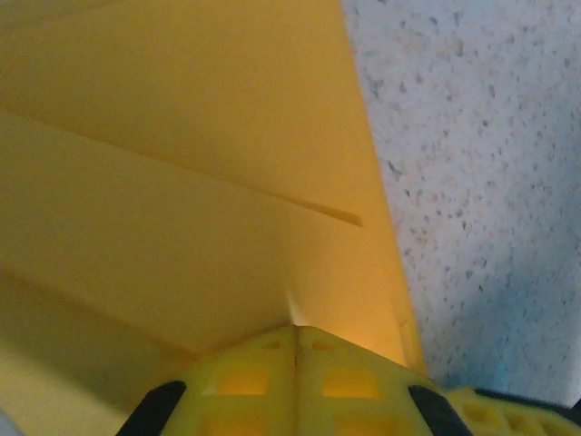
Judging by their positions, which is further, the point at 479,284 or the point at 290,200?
the point at 479,284

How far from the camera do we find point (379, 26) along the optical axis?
0.089 metres

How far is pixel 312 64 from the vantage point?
79mm

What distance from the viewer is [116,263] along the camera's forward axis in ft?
0.218

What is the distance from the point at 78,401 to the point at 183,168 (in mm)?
48

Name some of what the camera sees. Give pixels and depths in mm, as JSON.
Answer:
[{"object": "paper", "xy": [182, 182], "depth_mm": 70}]

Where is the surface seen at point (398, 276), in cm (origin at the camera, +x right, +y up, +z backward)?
(3.4, -1.9, -11.1)

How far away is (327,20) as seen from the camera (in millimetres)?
80

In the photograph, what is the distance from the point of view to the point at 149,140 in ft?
0.217

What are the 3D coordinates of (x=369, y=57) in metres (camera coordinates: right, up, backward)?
(0.020, 0.040, -0.089)

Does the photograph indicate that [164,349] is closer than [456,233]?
Yes

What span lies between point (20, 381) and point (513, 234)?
16.3cm

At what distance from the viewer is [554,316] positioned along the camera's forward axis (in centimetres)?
18.2

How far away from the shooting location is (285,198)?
84mm

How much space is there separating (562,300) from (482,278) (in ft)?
0.278

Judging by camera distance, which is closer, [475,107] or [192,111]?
[192,111]

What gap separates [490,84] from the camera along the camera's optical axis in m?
0.117

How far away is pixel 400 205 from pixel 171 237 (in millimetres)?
67
